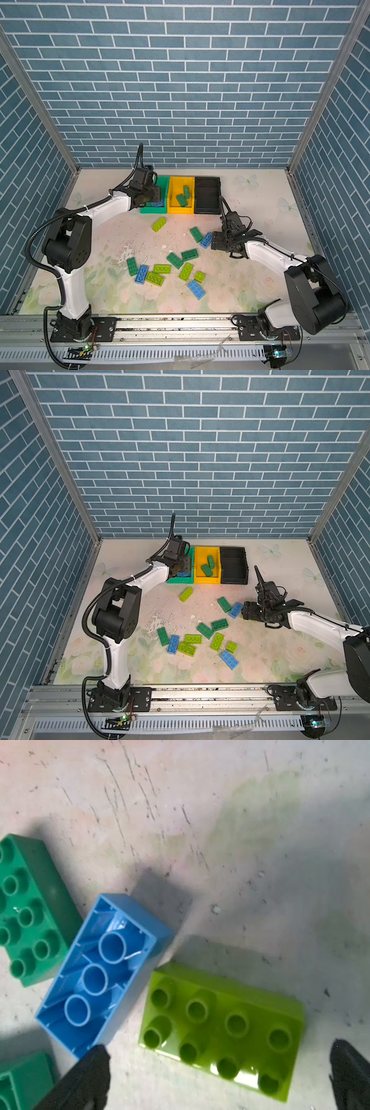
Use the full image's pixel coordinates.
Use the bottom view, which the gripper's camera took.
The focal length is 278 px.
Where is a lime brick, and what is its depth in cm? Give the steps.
Location: (221, 1031)
Edge pixels: (145, 1006), (297, 1053)
Apparent size = sqrt((297 - 145)**2 + (1053 - 1006)**2) = 159 px
Real size ~ 6.4 cm
Distance from the camera = focal length * real size / apparent size = 278 * 6.4 / 159 = 11.2 cm
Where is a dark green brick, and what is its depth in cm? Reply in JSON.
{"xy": [23, 909], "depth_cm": 12.9}
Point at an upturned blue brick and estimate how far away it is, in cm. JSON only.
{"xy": [102, 973], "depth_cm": 12.9}
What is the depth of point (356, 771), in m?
0.116
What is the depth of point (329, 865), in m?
0.119
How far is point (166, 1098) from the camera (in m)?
0.139
